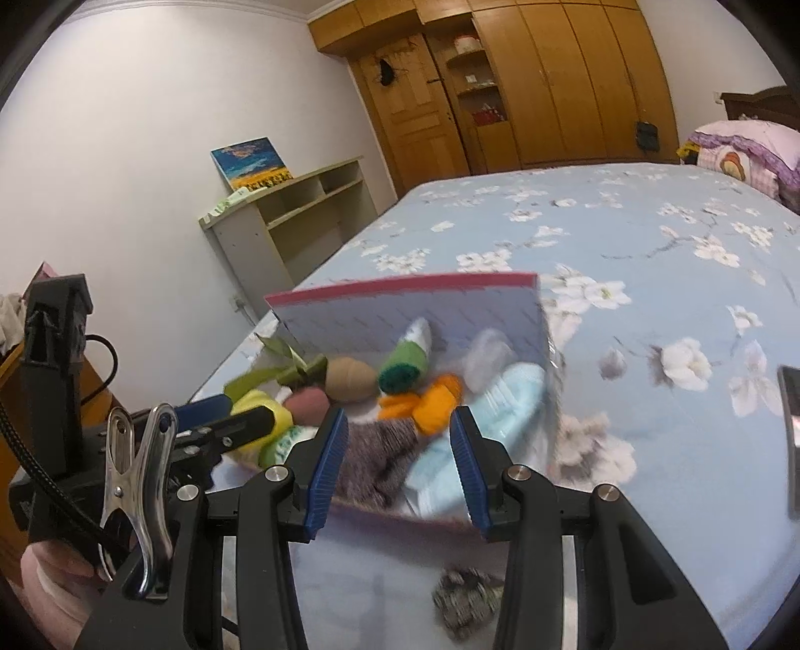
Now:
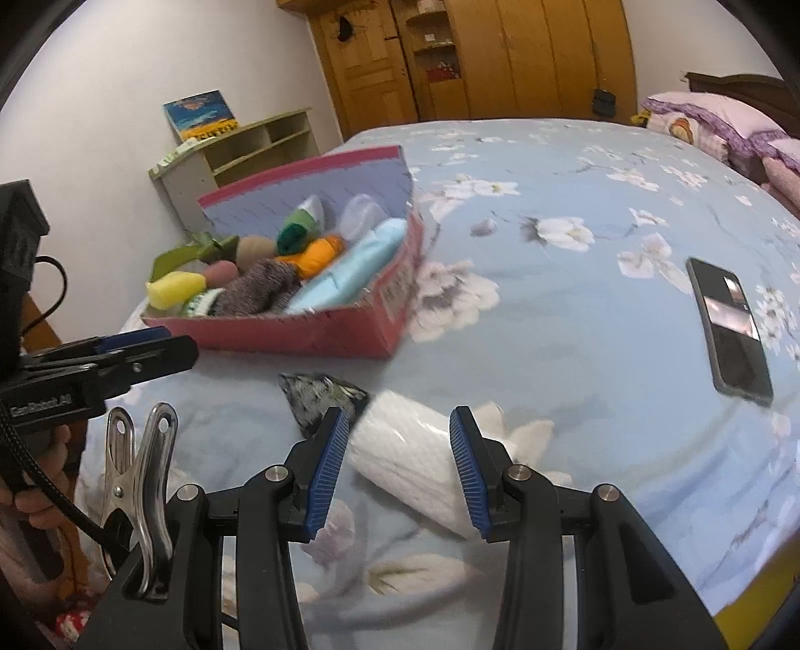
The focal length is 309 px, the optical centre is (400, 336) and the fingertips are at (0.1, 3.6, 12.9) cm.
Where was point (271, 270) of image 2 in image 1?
[388, 435]
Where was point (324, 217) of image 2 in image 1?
[432, 343]
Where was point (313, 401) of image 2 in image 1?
[466, 607]
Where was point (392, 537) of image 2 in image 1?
out of view
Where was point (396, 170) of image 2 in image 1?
[528, 300]
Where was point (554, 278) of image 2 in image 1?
[684, 435]
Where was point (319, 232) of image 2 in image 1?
[429, 366]
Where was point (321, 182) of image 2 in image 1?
[428, 302]
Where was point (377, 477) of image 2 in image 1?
out of view
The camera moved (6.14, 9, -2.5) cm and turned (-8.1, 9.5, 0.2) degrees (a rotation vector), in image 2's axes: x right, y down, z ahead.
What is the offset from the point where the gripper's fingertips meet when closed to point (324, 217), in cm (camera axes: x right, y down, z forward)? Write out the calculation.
Same point in image 1: (432, 343)
Lens distortion: too large to triangulate
Depth: about 31.3 cm
Right of the camera: about -8.3 cm
Down from the camera: about -12.9 cm
Offset = (right, down, depth) - fingertips = (-8.3, -12.9, 31.3) - (0.1, 3.6, 12.9) = (-8.4, -16.5, 18.4) cm
Would the fingertips close on that exact spot? no
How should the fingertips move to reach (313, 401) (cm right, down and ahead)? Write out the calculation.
Same point in image 1: (466, 607)
Lens distortion: too large to triangulate
Depth: about 15.4 cm
Right of the camera: about -4.5 cm
Down from the camera: about 3.4 cm
Offset = (right, down, depth) - fingertips = (-4.5, 3.4, 15.4) - (0.1, 3.6, 12.9) = (-4.6, -0.2, 2.5) cm
Would the fingertips close on that exact spot? no
